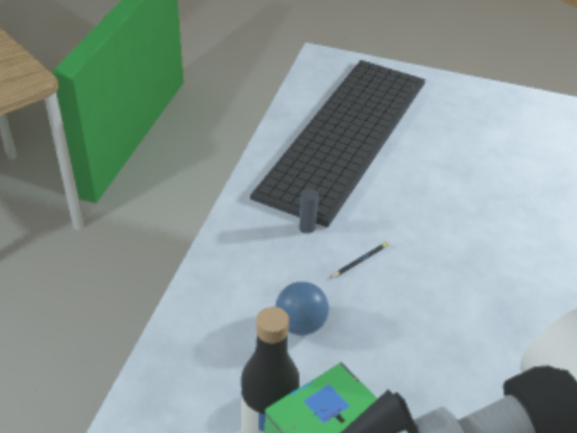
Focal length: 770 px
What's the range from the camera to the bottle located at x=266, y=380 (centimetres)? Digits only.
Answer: 74.8
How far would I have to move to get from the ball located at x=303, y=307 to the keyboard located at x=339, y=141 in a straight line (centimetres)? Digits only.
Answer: 40.3
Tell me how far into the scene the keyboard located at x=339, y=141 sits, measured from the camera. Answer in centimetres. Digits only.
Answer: 127.0
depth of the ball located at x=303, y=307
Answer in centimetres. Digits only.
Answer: 94.9
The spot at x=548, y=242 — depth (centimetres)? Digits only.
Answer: 113.9
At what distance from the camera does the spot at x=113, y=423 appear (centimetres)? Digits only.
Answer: 89.1
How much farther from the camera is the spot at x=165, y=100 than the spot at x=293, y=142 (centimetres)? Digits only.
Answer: 125.3
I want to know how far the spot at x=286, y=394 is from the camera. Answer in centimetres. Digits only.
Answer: 76.1
